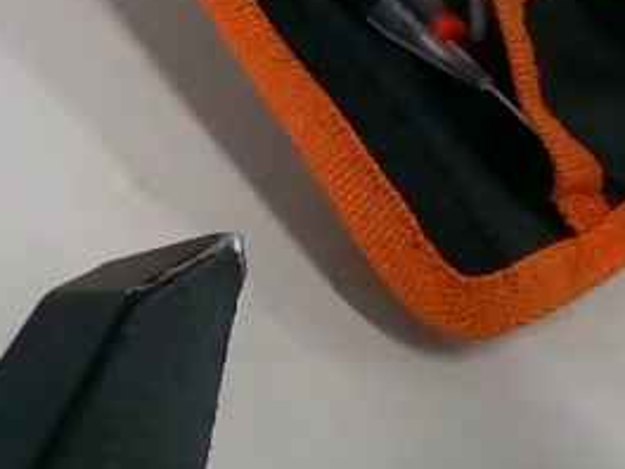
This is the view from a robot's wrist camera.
<question>How much more remote from the camera is the point at <557, 79> than the point at <297, 313>, in cm?</question>
<answer>3.3 centimeters</answer>
<question>How far is the point at <330, 176> from where the picture was taken, in cm?</question>
<answer>14.3 centimeters</answer>
<question>How far back from the lens is the point at <223, 316>, in cm?</question>
<answer>9.9 centimeters</answer>
